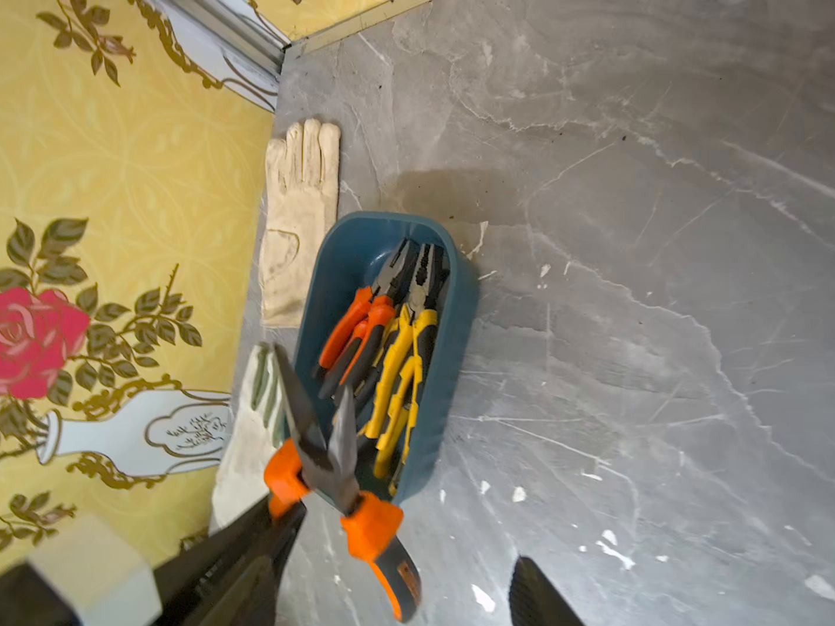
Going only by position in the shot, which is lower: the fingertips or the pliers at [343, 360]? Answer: the fingertips
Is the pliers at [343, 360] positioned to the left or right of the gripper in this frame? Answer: left
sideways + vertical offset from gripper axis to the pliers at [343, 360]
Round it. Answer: 4 centimetres left, 9 centimetres down
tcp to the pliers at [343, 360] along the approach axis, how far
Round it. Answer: 27 centimetres
